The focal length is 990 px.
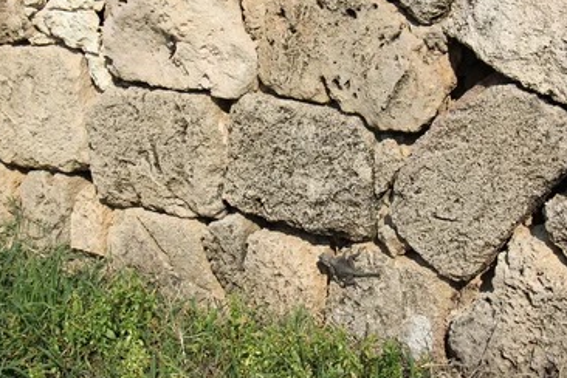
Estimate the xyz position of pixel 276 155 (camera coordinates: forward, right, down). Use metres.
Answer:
(3.26, -0.02, -0.11)

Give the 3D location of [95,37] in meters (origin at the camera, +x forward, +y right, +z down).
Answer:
(3.71, -0.70, -0.56)

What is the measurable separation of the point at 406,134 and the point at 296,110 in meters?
0.38

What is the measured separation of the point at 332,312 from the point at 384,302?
0.72 feet

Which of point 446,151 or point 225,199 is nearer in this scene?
point 446,151

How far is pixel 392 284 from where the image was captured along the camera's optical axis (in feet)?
10.2

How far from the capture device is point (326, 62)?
10.1 ft

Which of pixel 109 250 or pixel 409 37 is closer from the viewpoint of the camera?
pixel 409 37

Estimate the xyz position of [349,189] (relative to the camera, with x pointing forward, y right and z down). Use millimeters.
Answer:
(3125, 207, 2)

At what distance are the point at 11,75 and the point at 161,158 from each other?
841mm

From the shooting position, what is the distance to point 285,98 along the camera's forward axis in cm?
324

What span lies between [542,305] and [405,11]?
94 cm

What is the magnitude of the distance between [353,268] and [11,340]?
1162 mm

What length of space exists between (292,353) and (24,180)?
1.61 meters

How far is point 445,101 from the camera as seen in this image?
2.92m

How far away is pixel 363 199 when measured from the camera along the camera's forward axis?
10.2 feet

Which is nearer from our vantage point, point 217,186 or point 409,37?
point 409,37

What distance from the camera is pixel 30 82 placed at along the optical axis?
3.90 m

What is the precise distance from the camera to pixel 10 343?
3.37 metres

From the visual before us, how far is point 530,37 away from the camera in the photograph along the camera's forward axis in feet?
8.65

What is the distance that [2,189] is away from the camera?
4.16m
